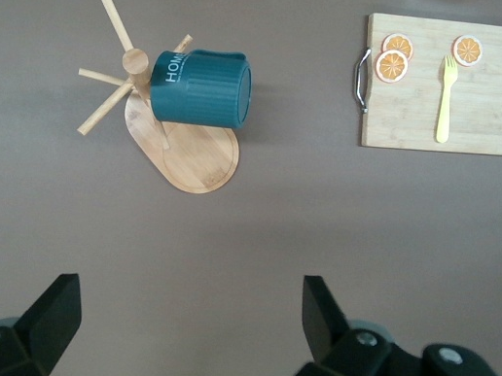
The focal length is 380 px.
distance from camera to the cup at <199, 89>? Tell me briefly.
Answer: The cup at <199, 89> lies at roughly 15.5 in from the camera.
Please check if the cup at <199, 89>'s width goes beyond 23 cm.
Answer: no
